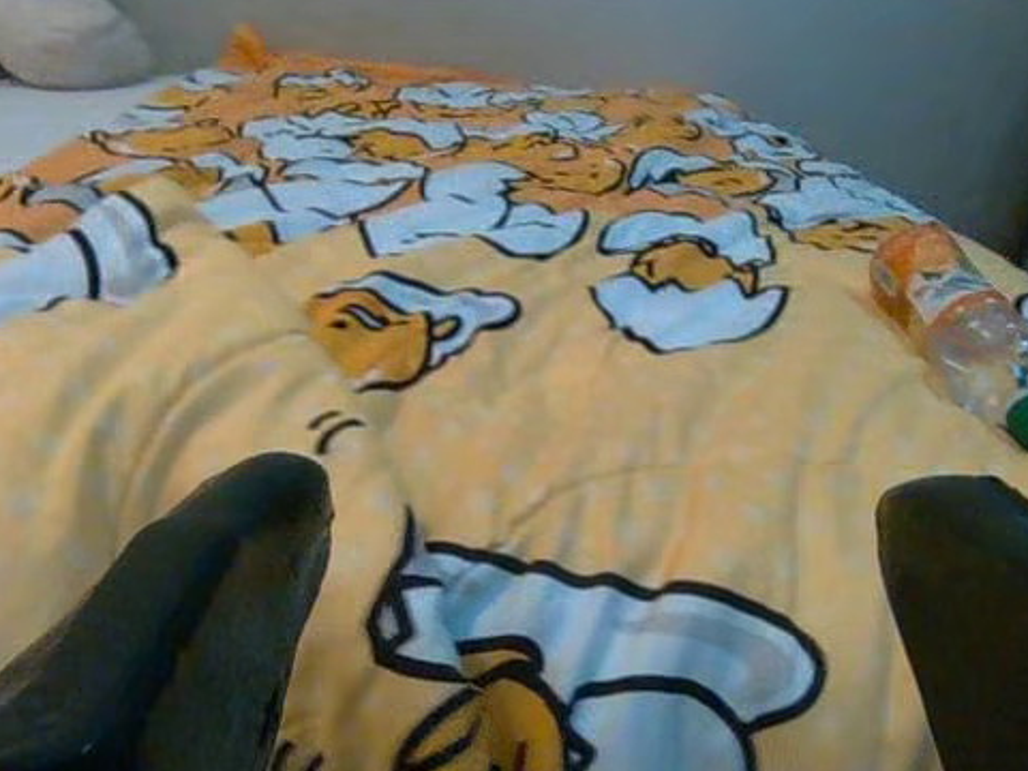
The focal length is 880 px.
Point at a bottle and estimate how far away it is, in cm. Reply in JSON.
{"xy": [994, 365], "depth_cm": 48.0}
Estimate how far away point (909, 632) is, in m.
0.10
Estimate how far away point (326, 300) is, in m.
0.50
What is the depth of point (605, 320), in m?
0.53
